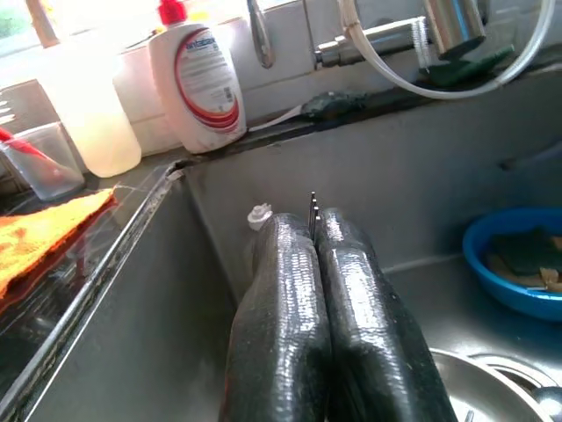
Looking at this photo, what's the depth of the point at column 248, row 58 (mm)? ~421 millimetres
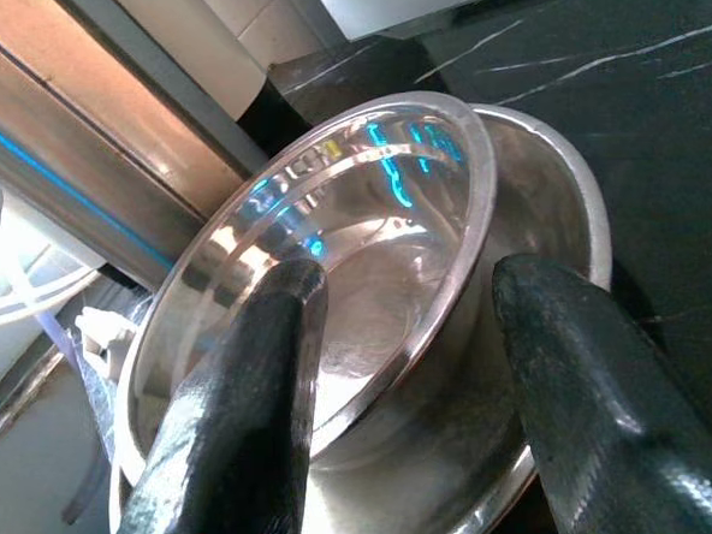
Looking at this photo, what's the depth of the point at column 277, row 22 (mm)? ~486 millimetres
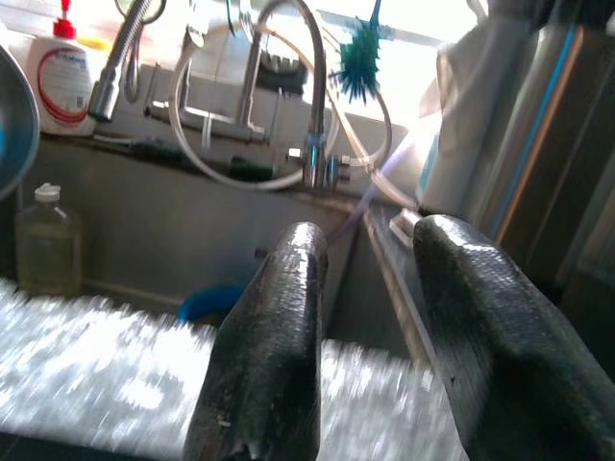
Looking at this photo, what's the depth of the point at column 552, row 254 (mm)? ~365 millimetres
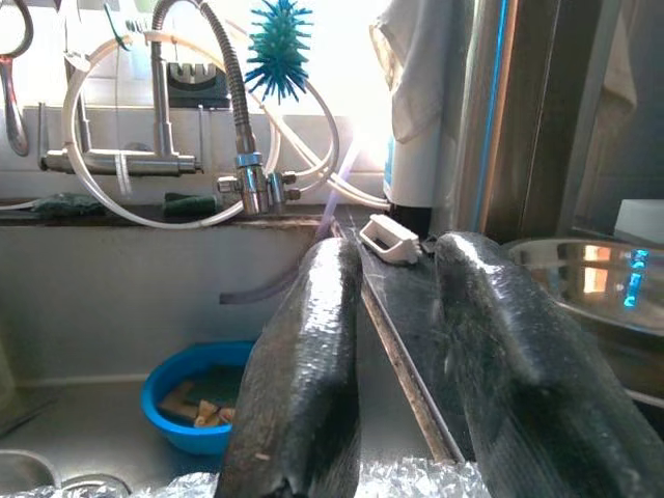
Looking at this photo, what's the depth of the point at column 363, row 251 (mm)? ~390 millimetres
